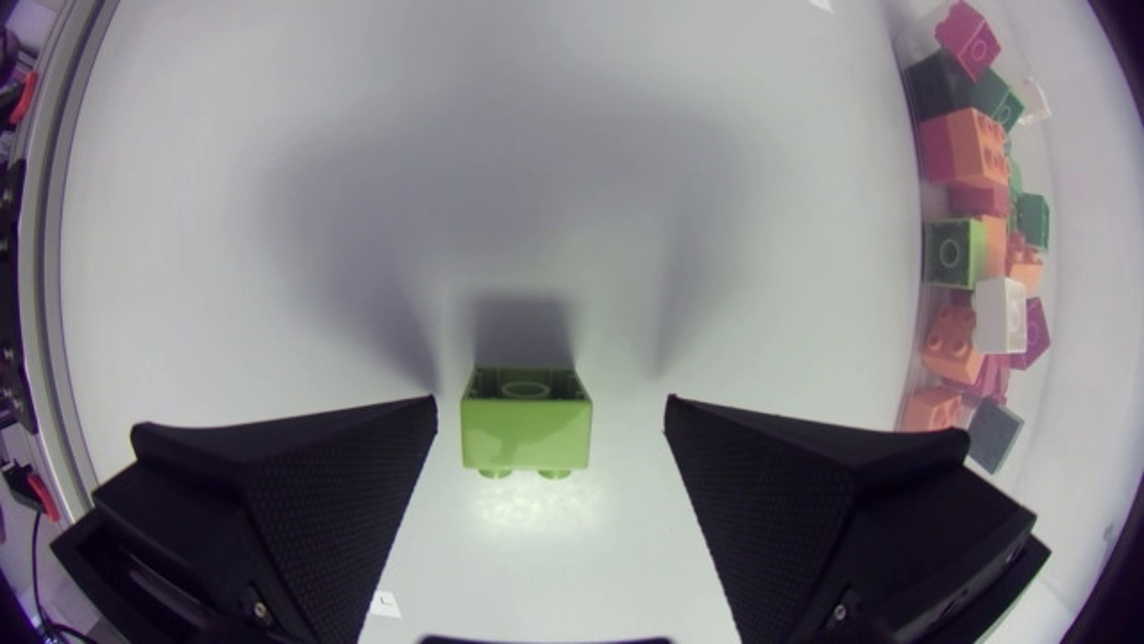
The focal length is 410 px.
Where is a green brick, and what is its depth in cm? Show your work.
Position in the image: (528, 421)
Opposite edges: (459, 420), (590, 423)
Span in the image = √((590 − 459)² + (423 − 420)²) = 131 px
True span ≈ 3.1 cm
Depth = focal length × true span ÷ span in the image = 410 × 3.1 ÷ 131 = 9.7 cm
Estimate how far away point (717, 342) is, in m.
0.130
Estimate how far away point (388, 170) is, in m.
0.114
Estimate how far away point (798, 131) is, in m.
0.125
